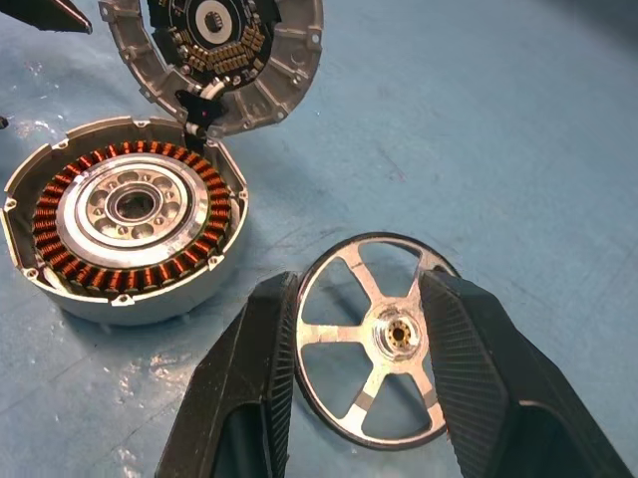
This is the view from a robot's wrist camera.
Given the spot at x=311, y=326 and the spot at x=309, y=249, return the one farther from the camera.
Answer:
The spot at x=309, y=249
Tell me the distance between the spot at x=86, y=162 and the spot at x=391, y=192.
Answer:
6 in
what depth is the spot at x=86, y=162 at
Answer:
7 in
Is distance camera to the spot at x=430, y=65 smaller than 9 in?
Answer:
No
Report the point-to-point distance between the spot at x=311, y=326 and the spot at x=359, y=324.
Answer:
1 in
